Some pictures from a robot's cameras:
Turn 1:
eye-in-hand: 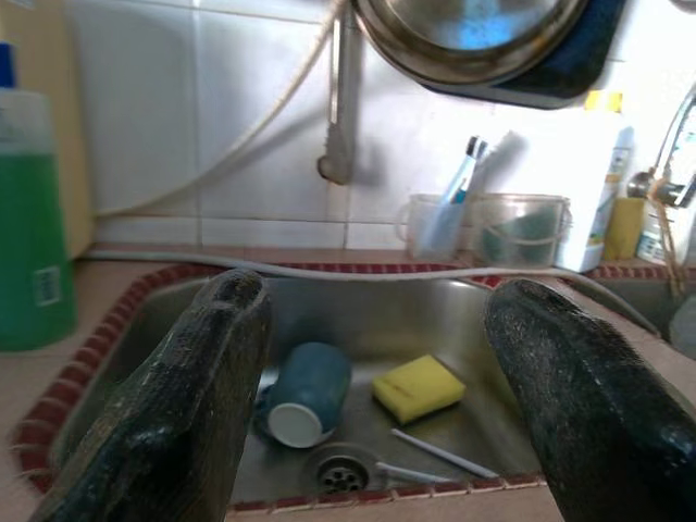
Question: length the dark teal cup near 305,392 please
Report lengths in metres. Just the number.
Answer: 0.115

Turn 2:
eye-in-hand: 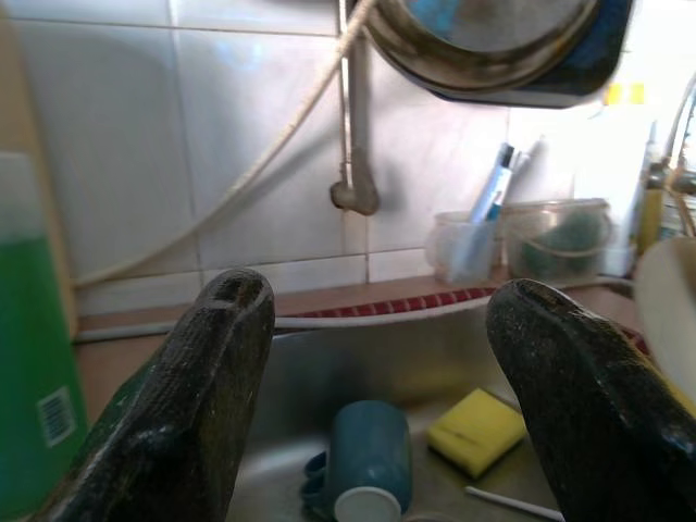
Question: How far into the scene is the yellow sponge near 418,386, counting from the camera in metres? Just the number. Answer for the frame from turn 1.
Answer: 0.514

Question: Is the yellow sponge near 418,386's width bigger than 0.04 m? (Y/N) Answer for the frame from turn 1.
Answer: Y

